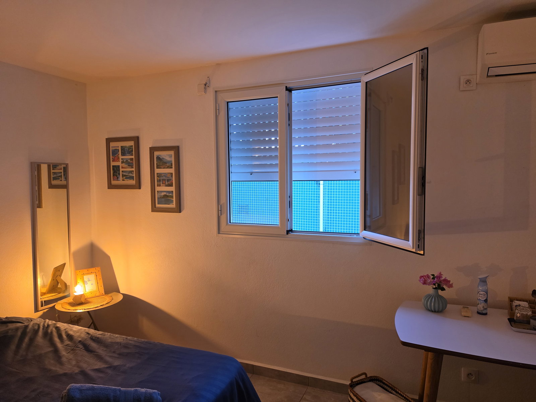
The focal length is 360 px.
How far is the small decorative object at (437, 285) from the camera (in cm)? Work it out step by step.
Opposite edges: (438, 272), (438, 312)
True size ~ 23.4 cm
Apparent size = 312 - 272 = 40 px
Depth = focal length * true size / apparent size = 360 * 23.4 / 40 = 210.6 cm
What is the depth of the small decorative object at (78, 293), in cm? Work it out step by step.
Opposite edges: (80, 284), (76, 304)
True size ~ 17.0 cm
Apparent size = sqrt((80 - 76)**2 + (304 - 284)**2) = 20 px
Depth = focal length * true size / apparent size = 360 * 17.0 / 20 = 306.0 cm
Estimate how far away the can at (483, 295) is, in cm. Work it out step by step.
Opposite edges: (483, 275), (482, 315)
True size ~ 22.6 cm
Apparent size = sqrt((483 - 482)**2 + (315 - 275)**2) = 40 px
Depth = focal length * true size / apparent size = 360 * 22.6 / 40 = 203.4 cm
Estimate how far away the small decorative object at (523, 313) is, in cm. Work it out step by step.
Opposite edges: (523, 306), (523, 323)
True size ~ 9.1 cm
Apparent size = 323 - 306 = 17 px
Depth = focal length * true size / apparent size = 360 * 9.1 / 17 = 192.7 cm
